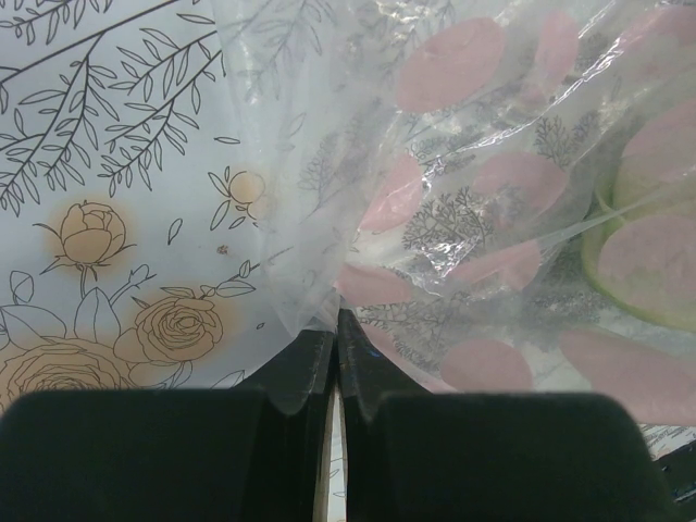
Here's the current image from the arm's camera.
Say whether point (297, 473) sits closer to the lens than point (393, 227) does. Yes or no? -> Yes
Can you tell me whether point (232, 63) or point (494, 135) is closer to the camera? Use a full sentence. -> Comparing point (232, 63) and point (494, 135), the smaller distance from the camera belongs to point (232, 63).
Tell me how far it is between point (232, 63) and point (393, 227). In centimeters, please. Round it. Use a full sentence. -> Measured point to point, point (232, 63) and point (393, 227) are 7 cm apart.
